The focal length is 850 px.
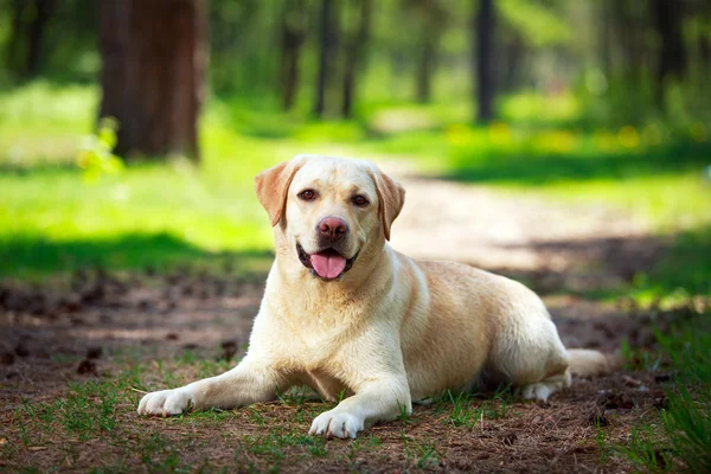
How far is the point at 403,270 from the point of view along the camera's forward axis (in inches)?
196

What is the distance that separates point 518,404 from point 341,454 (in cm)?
170

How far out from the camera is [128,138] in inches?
568

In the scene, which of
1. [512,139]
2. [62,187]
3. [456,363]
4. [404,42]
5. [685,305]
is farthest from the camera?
[404,42]

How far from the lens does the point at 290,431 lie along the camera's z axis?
411 centimetres

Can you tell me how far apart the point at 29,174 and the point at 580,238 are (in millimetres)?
8855

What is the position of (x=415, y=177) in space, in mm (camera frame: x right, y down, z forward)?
(1496, -1496, 21250)

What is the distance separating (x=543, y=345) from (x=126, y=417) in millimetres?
2520

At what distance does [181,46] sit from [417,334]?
35.9ft

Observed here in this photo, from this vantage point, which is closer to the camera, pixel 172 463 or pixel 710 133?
pixel 172 463

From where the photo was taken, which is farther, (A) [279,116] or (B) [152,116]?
(A) [279,116]

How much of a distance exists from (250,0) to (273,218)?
46.8 meters

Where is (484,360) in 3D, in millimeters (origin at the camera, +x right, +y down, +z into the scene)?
(803, 773, 5305)

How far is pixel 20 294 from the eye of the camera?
8.13 metres

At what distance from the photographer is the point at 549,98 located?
127 feet

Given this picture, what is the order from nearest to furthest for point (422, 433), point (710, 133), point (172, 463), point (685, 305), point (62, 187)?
1. point (172, 463)
2. point (422, 433)
3. point (685, 305)
4. point (62, 187)
5. point (710, 133)

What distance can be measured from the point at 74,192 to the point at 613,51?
64583 millimetres

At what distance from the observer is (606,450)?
3893 mm

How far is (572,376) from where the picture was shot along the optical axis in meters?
5.91

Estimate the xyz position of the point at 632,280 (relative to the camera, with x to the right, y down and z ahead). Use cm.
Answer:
(324, 51, 994)

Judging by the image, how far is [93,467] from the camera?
3.44 meters

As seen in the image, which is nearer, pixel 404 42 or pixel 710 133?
pixel 710 133

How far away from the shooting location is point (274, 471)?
11.2 ft
